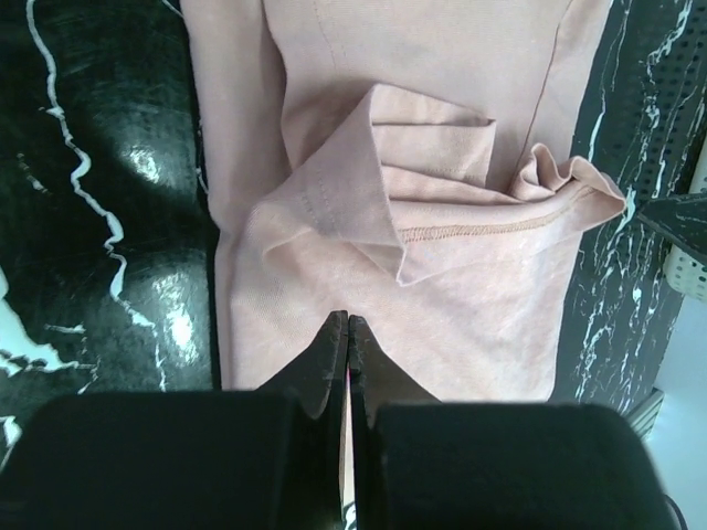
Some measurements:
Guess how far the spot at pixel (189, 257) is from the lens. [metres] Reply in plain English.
From the viewpoint of this photo, the spot at pixel (189, 257) is 0.16m away.
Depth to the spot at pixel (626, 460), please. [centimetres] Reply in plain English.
From the lens, the spot at pixel (626, 460) is about 3cm away.
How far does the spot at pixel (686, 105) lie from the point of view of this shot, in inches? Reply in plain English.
Relative to the camera, the spot at pixel (686, 105) sits at a depth of 15in.
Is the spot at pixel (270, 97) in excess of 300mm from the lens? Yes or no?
no
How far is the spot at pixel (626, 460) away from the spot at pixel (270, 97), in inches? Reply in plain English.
A string stretched from the spot at pixel (626, 460) to the spot at pixel (270, 97) would measure 6in.
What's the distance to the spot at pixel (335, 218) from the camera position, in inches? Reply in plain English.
The spot at pixel (335, 218) lies at roughly 5in from the camera.
